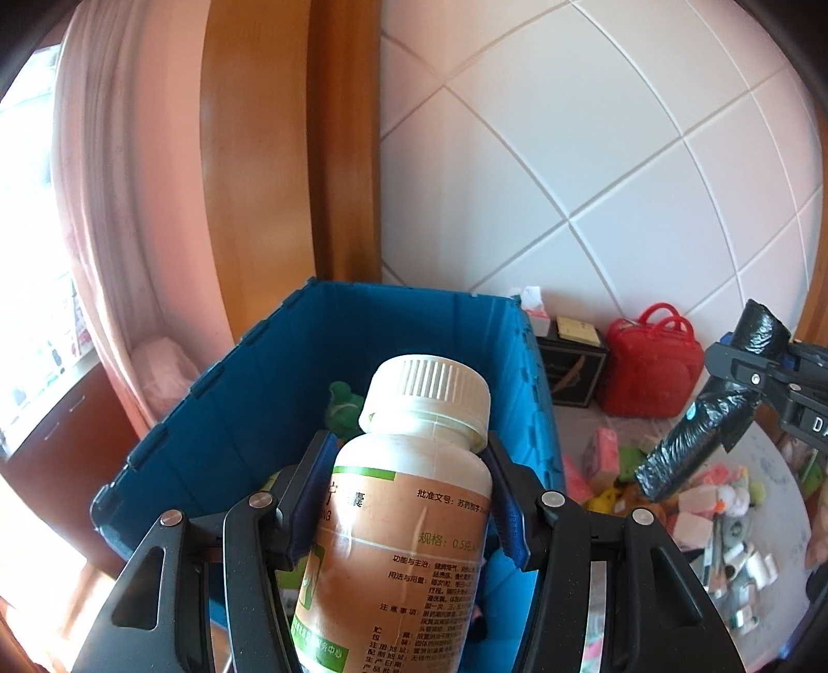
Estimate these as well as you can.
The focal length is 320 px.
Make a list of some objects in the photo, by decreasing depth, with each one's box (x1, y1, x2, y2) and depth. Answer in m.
yellow notebook: [556, 316, 601, 347], 0.693 m
black box: [537, 319, 609, 407], 0.680 m
tissue box: [507, 286, 551, 337], 0.658 m
red handbag: [597, 303, 704, 418], 0.588 m
green plush toy: [324, 381, 364, 442], 0.499 m
pink box: [583, 427, 619, 494], 0.489 m
pink box: [563, 455, 594, 504], 0.487 m
blue plastic crate: [92, 280, 564, 673], 0.420 m

